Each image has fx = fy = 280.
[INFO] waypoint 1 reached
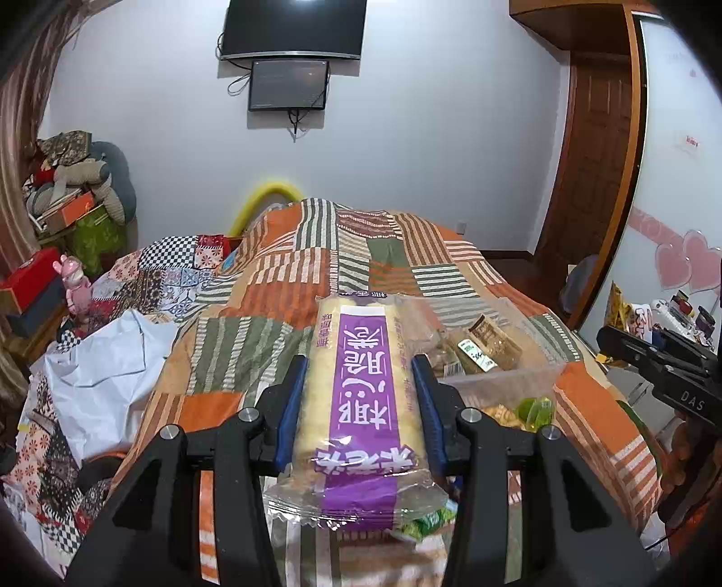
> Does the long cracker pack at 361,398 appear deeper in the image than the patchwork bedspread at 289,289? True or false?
False.
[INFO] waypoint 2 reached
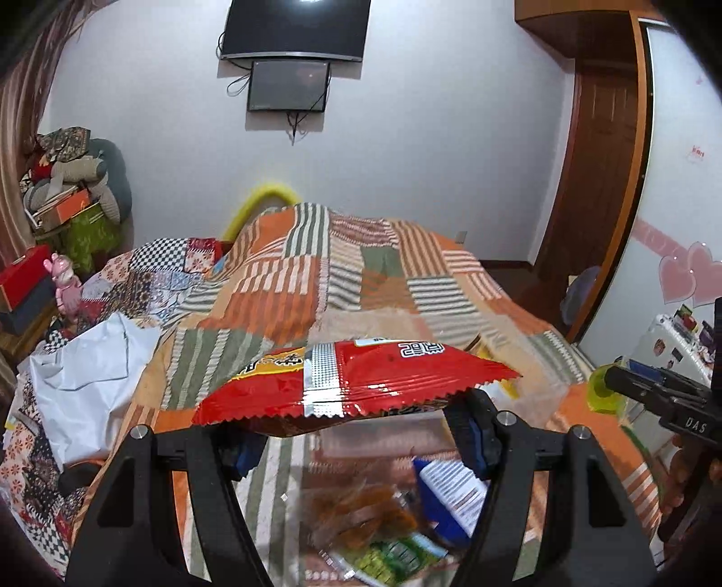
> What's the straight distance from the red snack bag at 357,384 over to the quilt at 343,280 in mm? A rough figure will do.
508
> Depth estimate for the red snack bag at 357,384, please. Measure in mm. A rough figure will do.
72
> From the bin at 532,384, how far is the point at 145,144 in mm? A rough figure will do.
1825
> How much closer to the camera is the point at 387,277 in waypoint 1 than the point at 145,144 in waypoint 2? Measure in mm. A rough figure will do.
351
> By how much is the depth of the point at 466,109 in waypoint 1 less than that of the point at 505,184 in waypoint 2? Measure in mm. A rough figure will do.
322
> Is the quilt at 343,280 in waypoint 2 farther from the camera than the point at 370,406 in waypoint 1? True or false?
True.
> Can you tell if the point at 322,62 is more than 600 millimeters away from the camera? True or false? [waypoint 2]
True.
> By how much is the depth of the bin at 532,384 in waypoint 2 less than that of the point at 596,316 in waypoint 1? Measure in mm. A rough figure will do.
748
